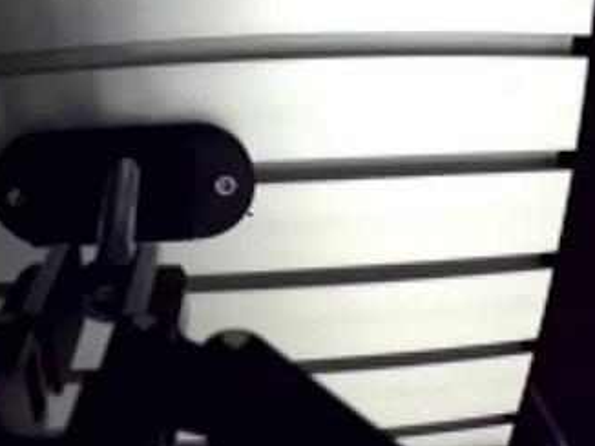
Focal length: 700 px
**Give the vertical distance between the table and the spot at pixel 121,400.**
6.5 inches

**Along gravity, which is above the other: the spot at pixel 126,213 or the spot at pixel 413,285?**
the spot at pixel 126,213

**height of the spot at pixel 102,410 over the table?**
6.7 inches

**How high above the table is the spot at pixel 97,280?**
4.1 inches

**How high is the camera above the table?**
9.8 inches

